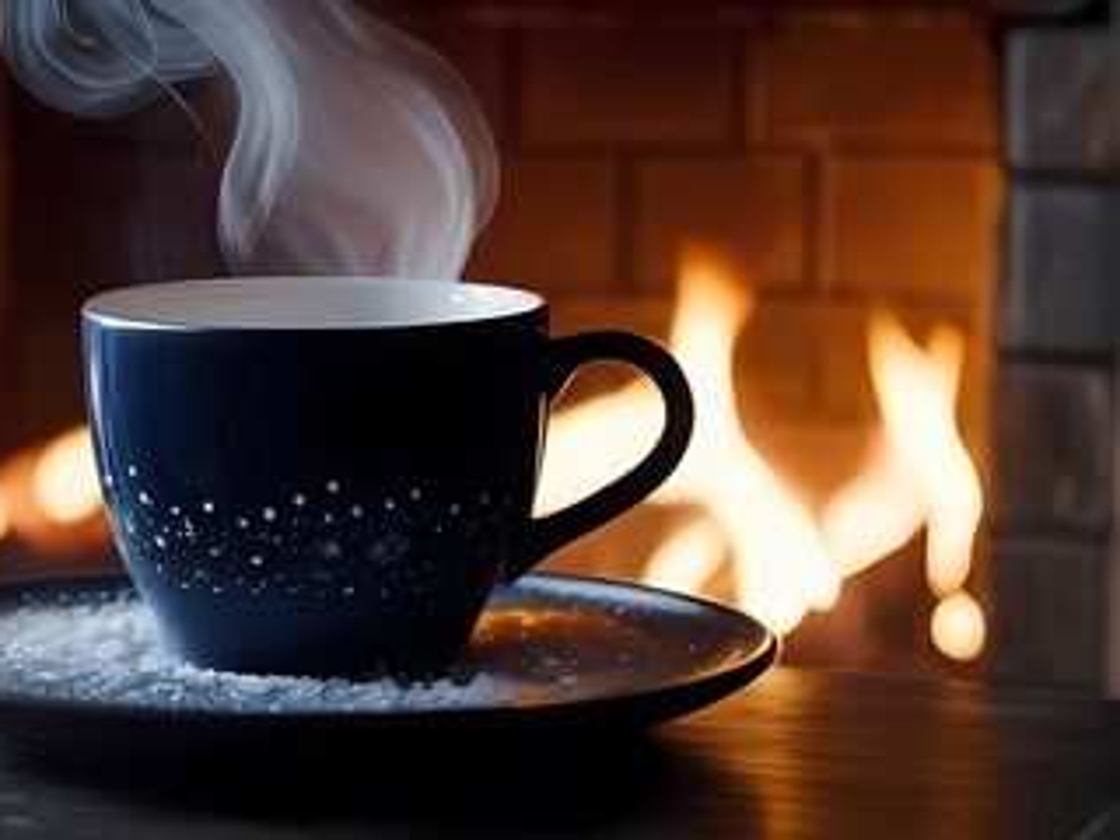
Judging from the image, how far is the navy blue mug at <341, 460> from the white mug interior rim at <306, 302>?
A: 12 cm B: 4 cm C: 7 cm D: 2 cm
Answer:
C: 7 cm
Depth reading at the navy blue mug at <341, 460>?
A: 87 cm B: 131 cm C: 198 cm D: 300 cm
Answer:
A: 87 cm
Give the true size of the navy blue mug at <341, 460> along its longest axis.
A: 6 cm B: 2 cm C: 10 cm D: 4 cm
Answer:
C: 10 cm
Can you estimate how long the white mug interior rim at <306, 302> is?
A: 8 cm B: 3 cm C: 5 cm
Answer:
A: 8 cm
